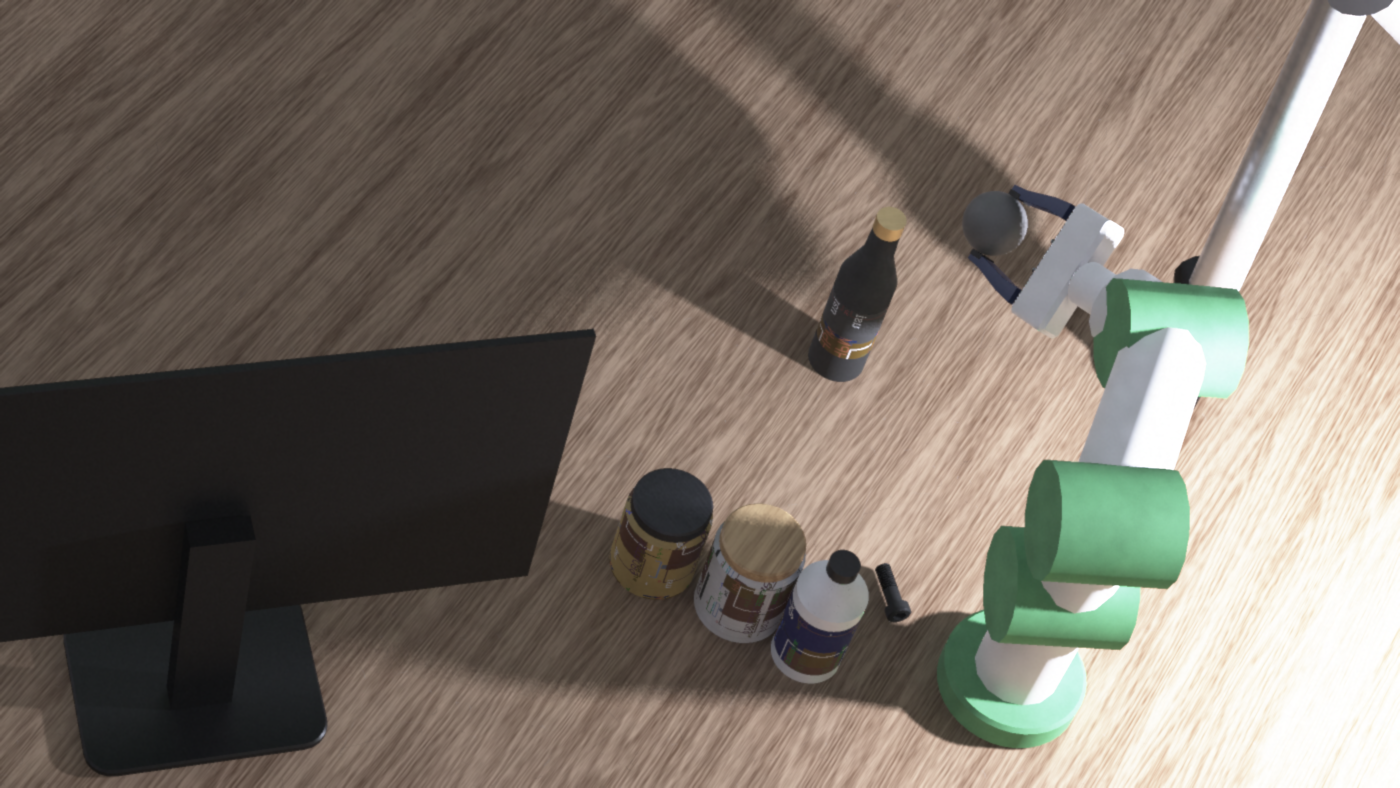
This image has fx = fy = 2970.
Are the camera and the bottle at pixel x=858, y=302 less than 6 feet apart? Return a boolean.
False
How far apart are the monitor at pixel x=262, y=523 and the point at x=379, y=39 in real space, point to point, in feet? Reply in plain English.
Just about 2.8 feet.
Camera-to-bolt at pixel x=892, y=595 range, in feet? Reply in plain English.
Around 9.5 feet.
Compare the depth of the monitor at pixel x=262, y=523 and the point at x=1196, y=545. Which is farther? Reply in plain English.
The farther one is the point at x=1196, y=545.
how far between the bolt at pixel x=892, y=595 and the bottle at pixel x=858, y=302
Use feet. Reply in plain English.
About 1.0 feet, straight-line.
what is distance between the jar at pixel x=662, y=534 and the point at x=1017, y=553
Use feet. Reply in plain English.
Straight line: 1.1 feet.
